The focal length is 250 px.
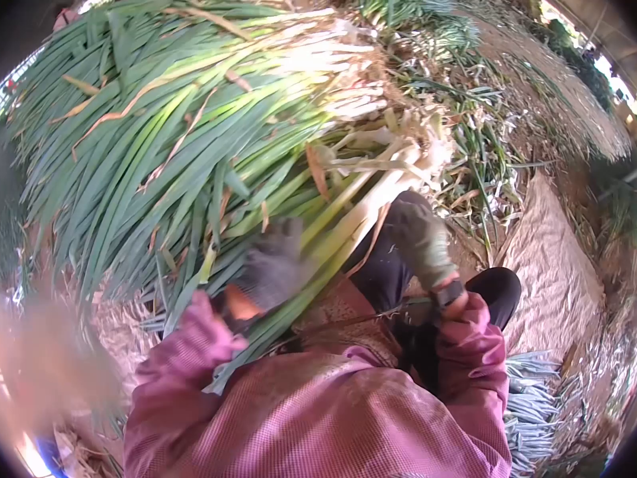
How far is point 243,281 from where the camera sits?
312 millimetres

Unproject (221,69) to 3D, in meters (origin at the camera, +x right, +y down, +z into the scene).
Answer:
(-0.184, -0.319, 0.354)

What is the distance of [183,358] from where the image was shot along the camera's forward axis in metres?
0.260

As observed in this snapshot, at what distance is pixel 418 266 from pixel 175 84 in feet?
1.668

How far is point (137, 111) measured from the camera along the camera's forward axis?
0.946ft

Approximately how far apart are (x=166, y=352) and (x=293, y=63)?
23.82 inches

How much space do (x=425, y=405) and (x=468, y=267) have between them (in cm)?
86.2

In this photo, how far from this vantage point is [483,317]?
29.5cm

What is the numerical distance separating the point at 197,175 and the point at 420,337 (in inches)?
20.77

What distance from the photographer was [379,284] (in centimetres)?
46.4

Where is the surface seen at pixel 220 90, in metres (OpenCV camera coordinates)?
(-0.172, -0.262, 0.348)

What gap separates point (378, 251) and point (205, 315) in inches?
12.54

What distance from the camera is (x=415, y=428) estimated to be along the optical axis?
177 mm

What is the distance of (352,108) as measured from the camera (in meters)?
0.548

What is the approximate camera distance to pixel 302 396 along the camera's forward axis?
22.3 centimetres

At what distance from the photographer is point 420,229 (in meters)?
0.340

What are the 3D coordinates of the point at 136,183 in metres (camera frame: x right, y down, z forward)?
(-0.301, -0.090, 0.316)

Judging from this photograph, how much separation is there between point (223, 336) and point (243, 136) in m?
0.343
